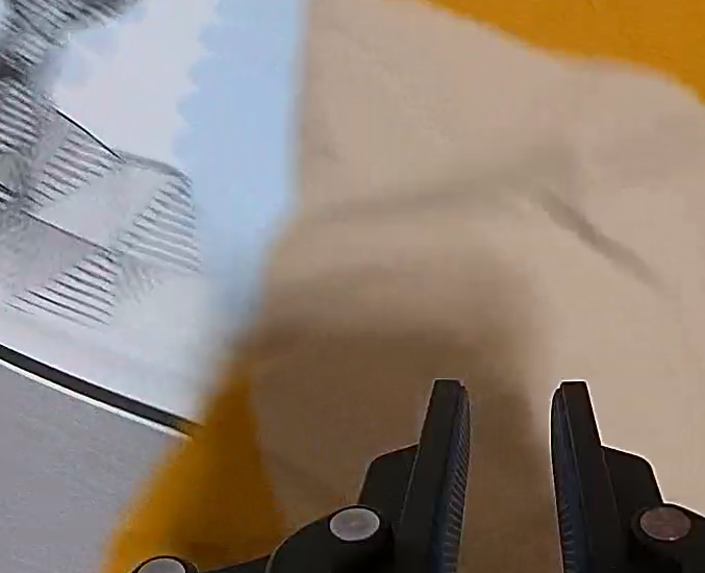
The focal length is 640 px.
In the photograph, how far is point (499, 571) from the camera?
6.94 inches

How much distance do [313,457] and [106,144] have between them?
0.421 ft

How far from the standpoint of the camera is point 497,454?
178 millimetres

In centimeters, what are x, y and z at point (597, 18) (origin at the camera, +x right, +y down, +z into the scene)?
(8.2, -9.4, 19.7)

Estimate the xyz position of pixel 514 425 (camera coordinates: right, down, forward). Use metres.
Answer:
(0.046, 0.041, 0.180)

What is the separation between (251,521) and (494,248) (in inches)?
4.21

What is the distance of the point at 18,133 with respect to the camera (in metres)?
0.21

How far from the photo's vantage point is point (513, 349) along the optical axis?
18.2 centimetres

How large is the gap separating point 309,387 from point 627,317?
9.9cm

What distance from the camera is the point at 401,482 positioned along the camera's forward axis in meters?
0.10

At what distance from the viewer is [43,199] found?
209 mm

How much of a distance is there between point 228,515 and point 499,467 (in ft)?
0.26

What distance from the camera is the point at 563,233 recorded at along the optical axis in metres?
0.19

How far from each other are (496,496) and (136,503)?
0.11 m

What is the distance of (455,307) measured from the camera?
0.596 feet

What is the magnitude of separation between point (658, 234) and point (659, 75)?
56 mm

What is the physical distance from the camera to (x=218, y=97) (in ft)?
0.71

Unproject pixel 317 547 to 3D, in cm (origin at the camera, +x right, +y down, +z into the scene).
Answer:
(-0.6, 3.4, 7.9)

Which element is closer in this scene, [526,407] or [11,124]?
[526,407]

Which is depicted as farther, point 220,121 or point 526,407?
point 220,121
